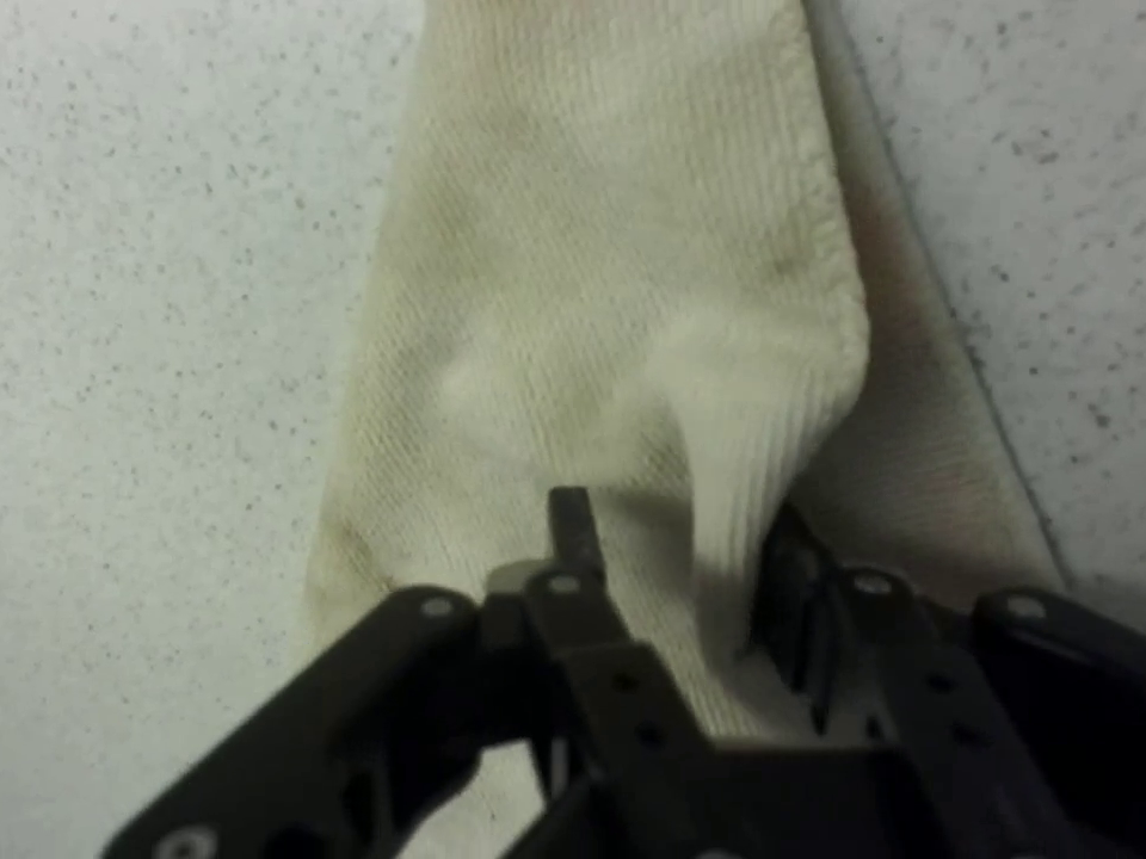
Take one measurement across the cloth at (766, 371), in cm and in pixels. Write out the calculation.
Actual span ≈ 12.7 cm
Edges: (368, 288), (988, 418)
Apparent span = sqrt((988 - 368)^2 + (418 - 288)^2) = 633 px
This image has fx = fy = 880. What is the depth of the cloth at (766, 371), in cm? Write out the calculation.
Distance from the camera = focal length * actual span / apparent span = 880 * 12.7 / 633 = 17.7 cm
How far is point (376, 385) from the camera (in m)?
0.205
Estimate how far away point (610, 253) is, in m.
0.175
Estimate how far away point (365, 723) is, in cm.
9.7
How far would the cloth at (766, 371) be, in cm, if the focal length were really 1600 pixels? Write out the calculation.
Distance from the camera = focal length * actual span / apparent span = 1600 * 12.7 / 633 = 32.1 cm
